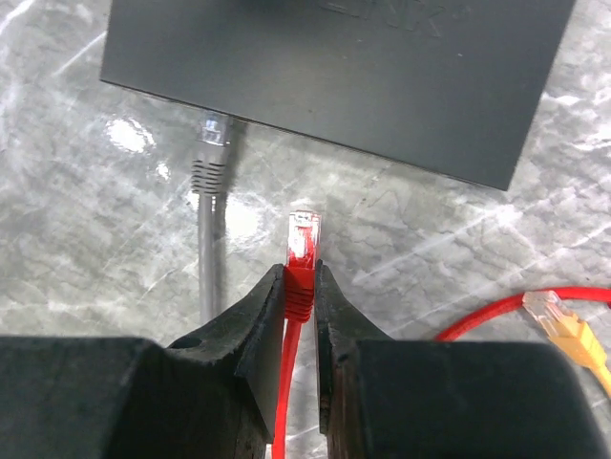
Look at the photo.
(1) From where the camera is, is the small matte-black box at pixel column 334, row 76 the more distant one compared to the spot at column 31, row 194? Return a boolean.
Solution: False
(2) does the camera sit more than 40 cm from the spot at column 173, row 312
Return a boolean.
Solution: False
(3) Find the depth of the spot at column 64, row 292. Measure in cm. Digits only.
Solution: 18.3
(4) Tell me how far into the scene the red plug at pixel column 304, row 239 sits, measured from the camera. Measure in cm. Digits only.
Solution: 14.3
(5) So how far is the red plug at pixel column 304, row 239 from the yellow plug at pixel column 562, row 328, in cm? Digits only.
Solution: 11.4
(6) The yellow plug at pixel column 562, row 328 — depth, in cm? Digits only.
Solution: 15.5
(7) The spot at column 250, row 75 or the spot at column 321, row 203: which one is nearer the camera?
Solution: spot at column 250, row 75
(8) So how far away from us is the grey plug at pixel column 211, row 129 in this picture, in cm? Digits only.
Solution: 15.1
